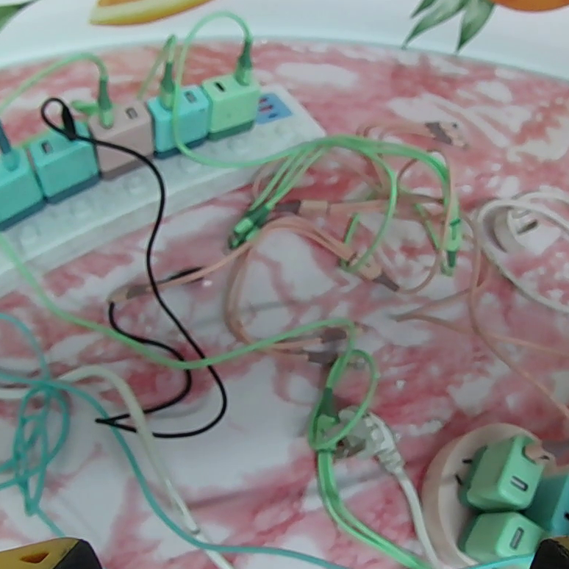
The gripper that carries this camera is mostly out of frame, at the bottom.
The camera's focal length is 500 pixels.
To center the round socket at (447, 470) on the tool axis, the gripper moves 9 cm to the right and 12 cm down.
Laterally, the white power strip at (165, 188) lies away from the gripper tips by 8 cm to the left.
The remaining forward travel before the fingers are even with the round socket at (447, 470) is 15 cm.
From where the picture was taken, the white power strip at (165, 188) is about 32 cm away.
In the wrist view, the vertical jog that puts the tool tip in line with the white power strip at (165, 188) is 2 cm up.
